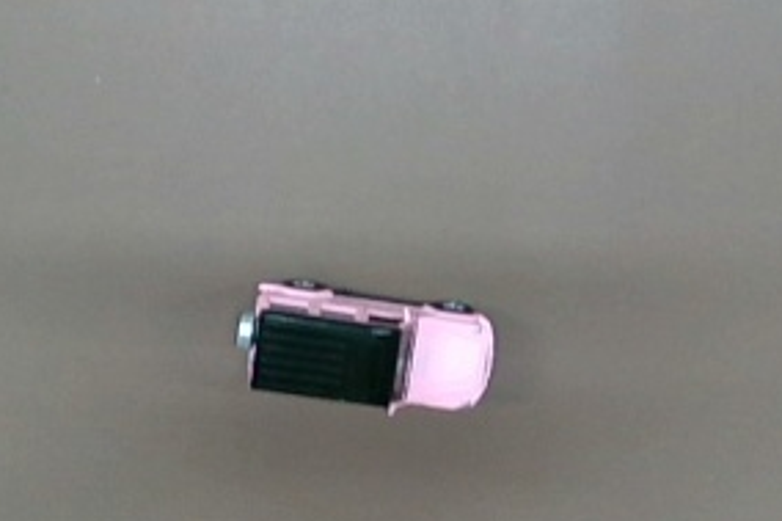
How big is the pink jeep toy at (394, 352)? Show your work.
Physical size ≈ 13.0 cm
Edge pixels: (237, 330), (488, 366)
Size in the image = sqrt((488 - 237)^2 + (366 - 330)^2) = 254 px
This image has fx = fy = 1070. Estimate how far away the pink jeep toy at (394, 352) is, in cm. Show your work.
Depth = focal length * physical size / size in the image = 1070 * 13.0 / 254 = 54.8 cm
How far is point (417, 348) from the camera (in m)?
0.545
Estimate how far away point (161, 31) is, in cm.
55.8
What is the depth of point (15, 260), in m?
0.576
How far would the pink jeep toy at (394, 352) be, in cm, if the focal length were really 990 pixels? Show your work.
Depth = focal length * physical size / size in the image = 990 * 13.0 / 254 = 50.7 cm
